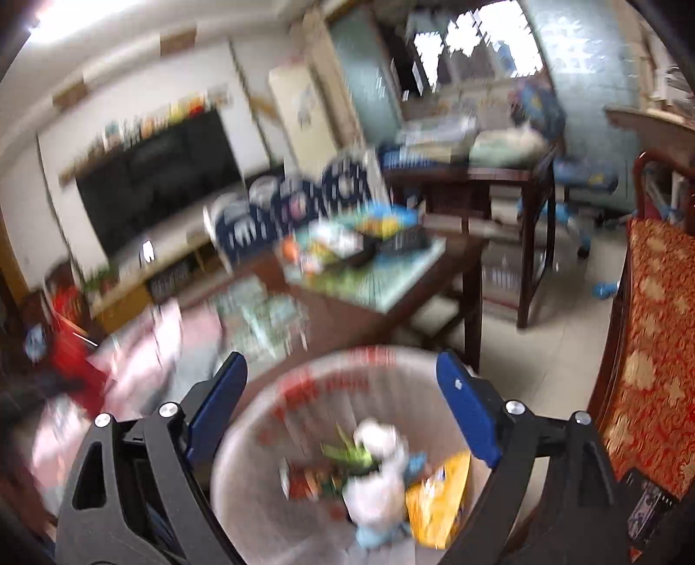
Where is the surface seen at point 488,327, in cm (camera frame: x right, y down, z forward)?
(52.0, 16.4, 85.4)

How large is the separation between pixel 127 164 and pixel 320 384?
2887mm

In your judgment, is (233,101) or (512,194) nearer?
(512,194)

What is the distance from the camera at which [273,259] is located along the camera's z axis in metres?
0.700

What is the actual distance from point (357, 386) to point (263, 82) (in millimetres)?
3312

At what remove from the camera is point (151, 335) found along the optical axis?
517 millimetres

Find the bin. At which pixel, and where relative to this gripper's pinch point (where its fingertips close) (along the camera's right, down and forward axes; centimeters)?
(261, 435), offset (-9.5, 13.6, 12.8)

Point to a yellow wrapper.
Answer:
[439, 491]

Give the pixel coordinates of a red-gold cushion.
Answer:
[652,326]

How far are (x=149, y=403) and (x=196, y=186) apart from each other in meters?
2.607

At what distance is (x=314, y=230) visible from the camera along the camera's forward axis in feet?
2.119

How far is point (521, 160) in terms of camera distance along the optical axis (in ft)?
1.681

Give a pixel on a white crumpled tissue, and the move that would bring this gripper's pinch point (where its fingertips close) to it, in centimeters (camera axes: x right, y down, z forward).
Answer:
[378,439], offset (4.0, 15.1, 14.9)

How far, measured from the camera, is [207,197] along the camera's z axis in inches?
94.87

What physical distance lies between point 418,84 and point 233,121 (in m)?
2.404

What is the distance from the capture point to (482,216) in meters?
0.705

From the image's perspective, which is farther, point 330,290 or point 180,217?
point 180,217

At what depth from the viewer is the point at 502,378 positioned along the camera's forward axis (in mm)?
665

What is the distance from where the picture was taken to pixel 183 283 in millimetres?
2141

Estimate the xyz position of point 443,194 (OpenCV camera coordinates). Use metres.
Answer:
(0.312, -0.275, 0.767)

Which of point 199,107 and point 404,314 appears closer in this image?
point 404,314
